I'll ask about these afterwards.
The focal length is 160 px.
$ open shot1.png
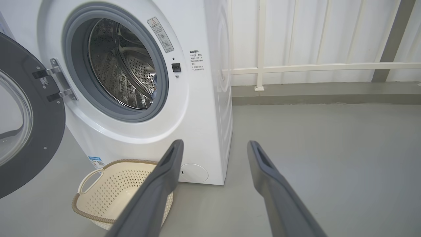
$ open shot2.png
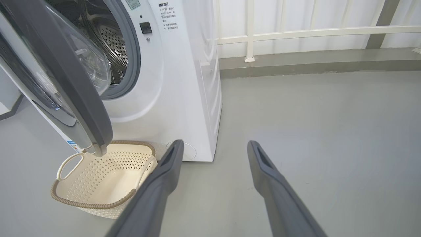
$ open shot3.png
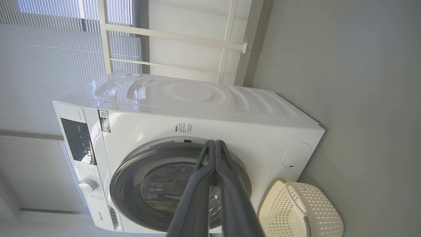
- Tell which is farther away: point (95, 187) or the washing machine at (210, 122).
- Point (95, 187)
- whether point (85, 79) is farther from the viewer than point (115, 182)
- Yes
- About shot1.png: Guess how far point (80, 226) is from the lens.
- ~0.529 m
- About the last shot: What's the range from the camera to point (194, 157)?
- ~0.450 m
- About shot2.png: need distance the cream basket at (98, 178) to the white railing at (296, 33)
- ~1.260 m
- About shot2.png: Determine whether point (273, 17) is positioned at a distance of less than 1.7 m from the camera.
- Yes
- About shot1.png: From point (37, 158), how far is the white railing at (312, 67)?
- ~1.411 m
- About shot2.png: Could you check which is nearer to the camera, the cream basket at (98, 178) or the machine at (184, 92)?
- The machine
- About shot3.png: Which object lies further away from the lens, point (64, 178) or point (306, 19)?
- Point (64, 178)
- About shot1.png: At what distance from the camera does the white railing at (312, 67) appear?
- ~1.069 m
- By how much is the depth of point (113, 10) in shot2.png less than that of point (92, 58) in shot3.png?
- 0.698 m
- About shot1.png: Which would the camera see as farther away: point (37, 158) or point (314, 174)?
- Point (314, 174)
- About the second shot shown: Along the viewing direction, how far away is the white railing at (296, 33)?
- ~0.989 m
